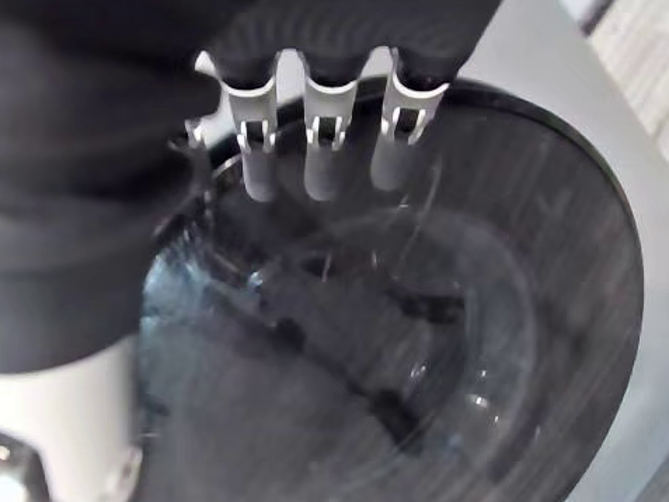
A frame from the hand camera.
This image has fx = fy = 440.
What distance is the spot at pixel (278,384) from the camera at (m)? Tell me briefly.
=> The range from the camera to the spot at pixel (278,384) is 0.196 m.
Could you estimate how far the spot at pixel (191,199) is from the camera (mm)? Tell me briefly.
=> The spot at pixel (191,199) sits 176 mm from the camera.
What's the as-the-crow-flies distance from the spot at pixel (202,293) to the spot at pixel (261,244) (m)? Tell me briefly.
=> Going straight from the spot at pixel (202,293) to the spot at pixel (261,244) covers 0.034 m.
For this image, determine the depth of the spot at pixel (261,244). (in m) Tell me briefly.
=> The spot at pixel (261,244) has a depth from the camera of 0.184 m.
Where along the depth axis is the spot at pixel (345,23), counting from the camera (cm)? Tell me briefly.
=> From where the picture was taken, the spot at pixel (345,23) is about 7.4 cm away.
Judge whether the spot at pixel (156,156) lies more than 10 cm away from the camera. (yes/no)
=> no
